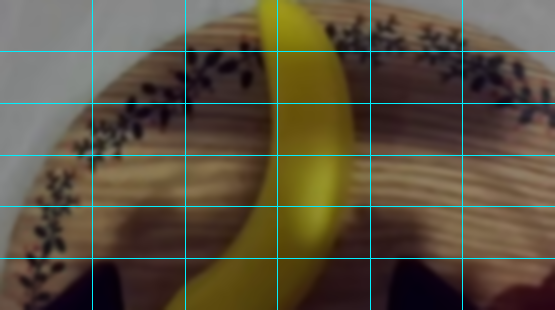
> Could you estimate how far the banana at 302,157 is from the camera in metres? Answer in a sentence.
The distance from the camera to the banana at 302,157 is 0.184 m.
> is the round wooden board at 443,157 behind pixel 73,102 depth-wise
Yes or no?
No.
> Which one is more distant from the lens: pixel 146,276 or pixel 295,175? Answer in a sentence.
Seen from the camera, of pixel 146,276 and pixel 295,175 the further one is pixel 146,276.
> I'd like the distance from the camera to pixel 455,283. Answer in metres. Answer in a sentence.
The depth of pixel 455,283 is 0.198 m.
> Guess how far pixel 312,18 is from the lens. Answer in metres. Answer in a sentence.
The z-distance from the camera to pixel 312,18 is 0.202 m.
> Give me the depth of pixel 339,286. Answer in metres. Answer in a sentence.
Judging by eye, pixel 339,286 is 0.205 m from the camera.
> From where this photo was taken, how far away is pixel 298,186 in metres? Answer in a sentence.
Pixel 298,186 has a depth from the camera of 0.183 m.
